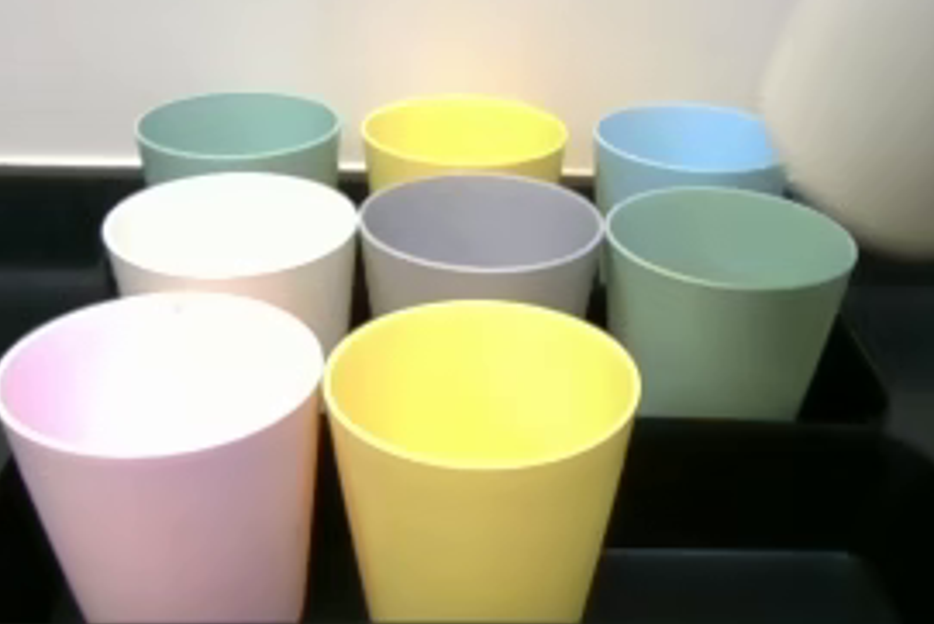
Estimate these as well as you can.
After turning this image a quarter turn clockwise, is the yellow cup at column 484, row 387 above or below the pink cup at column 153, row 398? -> below
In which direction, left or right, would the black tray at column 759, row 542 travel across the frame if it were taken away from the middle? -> right
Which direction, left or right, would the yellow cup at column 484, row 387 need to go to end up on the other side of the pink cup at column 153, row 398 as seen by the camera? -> left
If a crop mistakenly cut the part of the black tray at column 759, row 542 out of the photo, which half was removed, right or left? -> right
